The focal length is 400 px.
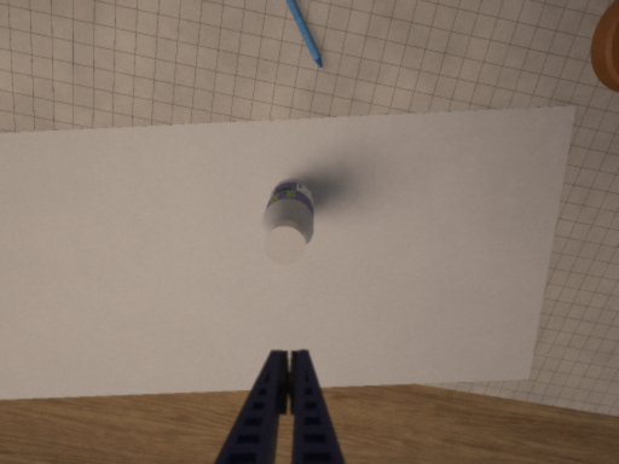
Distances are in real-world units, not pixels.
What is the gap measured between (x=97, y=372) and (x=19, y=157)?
10.02 inches

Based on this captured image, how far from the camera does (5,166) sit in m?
0.390

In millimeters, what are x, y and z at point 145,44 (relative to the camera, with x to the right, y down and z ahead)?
(-145, -166, 355)

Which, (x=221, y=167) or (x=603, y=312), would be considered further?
(x=603, y=312)

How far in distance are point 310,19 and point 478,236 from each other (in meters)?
0.265

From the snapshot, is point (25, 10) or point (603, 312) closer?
point (25, 10)

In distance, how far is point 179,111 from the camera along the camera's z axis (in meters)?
0.375

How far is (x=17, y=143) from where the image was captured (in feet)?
1.256

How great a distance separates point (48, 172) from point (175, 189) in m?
0.123

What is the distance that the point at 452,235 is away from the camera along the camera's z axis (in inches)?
16.37

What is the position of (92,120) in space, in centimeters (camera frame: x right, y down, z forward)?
(-20.4, -10.5, 37.8)

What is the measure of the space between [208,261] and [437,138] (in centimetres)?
26.1

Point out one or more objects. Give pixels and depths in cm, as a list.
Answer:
- bottle [288,221]: 28.9 cm

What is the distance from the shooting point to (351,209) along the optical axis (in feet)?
1.332

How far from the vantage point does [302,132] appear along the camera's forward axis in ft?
1.246

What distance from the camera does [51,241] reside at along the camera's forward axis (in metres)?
0.417

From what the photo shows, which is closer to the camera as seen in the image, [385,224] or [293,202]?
[293,202]

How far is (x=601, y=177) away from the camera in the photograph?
0.397 m
